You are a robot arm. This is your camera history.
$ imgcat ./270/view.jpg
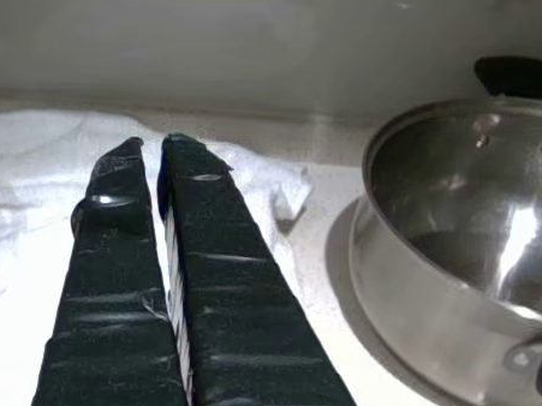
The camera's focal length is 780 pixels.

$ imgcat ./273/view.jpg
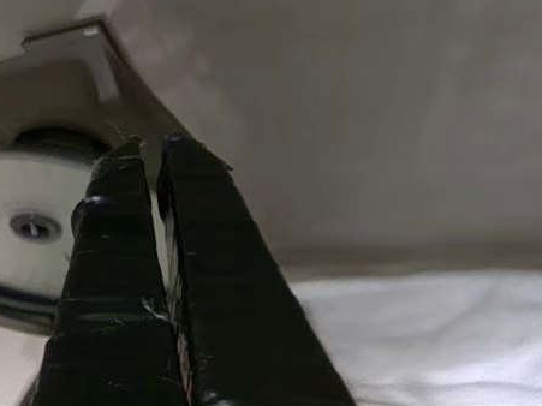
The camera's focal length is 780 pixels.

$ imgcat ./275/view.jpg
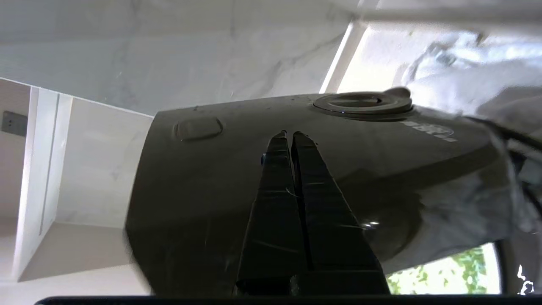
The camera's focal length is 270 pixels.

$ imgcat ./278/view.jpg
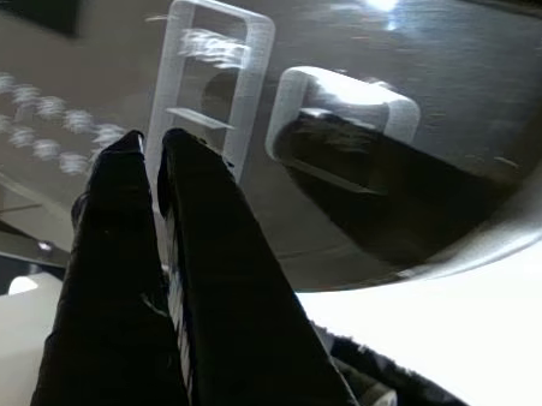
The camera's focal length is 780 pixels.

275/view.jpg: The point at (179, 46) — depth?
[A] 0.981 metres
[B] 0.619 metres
B
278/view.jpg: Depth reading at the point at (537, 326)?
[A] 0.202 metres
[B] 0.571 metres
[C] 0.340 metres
C
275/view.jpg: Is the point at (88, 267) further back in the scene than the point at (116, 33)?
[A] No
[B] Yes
B
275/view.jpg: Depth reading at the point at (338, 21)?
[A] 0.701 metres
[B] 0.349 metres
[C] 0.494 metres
A
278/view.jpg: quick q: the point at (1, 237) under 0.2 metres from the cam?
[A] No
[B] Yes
A
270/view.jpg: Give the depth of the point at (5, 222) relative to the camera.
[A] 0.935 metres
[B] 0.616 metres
B
